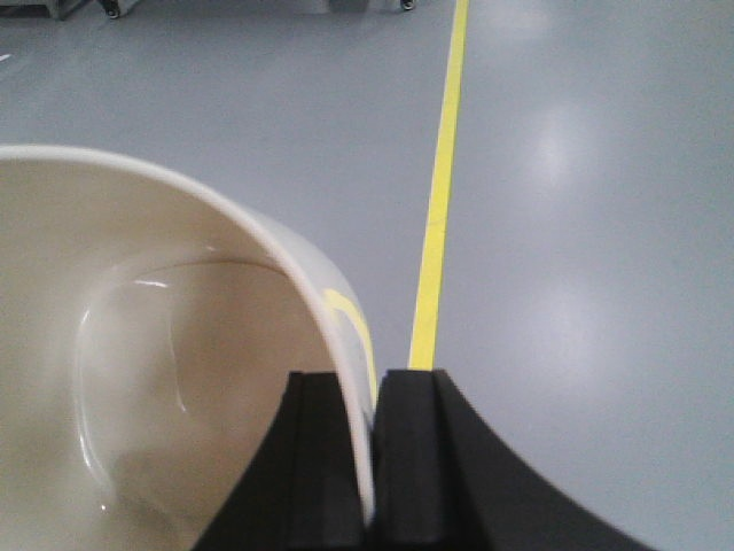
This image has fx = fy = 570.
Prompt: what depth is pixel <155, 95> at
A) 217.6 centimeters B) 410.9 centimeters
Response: A) 217.6 centimeters

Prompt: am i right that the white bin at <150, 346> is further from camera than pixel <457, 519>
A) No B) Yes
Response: B) Yes

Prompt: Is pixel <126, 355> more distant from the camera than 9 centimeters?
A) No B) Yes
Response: B) Yes

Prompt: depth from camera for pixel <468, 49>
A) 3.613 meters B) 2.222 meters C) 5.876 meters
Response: B) 2.222 meters

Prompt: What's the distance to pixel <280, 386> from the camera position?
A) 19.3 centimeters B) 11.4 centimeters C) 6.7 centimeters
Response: A) 19.3 centimeters

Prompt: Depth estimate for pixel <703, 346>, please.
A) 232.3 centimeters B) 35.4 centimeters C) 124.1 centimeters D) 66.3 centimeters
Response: C) 124.1 centimeters

